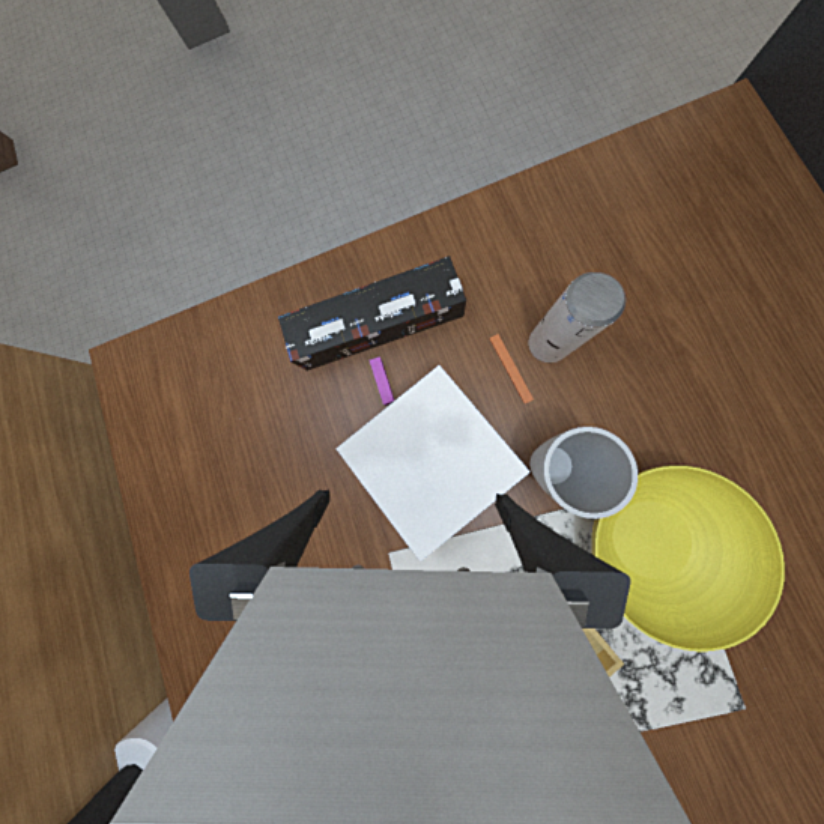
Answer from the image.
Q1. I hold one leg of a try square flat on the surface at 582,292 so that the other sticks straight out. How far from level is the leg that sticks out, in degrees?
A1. 89°

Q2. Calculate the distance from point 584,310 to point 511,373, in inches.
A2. 5.4 inches

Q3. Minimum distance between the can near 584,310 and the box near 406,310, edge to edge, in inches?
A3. 3.6 inches

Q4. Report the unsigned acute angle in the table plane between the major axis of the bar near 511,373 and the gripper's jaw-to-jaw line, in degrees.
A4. 63°

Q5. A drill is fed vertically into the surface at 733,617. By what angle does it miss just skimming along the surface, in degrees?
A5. 26°

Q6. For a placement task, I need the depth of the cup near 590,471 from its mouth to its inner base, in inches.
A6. 4.0 inches

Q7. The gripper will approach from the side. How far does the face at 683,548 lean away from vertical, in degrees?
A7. 89°

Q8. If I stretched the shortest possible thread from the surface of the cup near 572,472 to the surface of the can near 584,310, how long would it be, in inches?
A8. 3.5 inches

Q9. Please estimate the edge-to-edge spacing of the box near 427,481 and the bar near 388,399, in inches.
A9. 0.4 inches

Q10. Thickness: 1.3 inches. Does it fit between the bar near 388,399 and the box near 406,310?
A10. no

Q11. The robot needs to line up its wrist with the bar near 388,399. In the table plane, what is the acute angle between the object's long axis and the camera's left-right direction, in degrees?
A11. 72°

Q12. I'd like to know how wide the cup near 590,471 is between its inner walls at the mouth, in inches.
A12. 3.0 inches

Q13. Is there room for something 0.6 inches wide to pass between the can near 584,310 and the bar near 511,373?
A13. yes

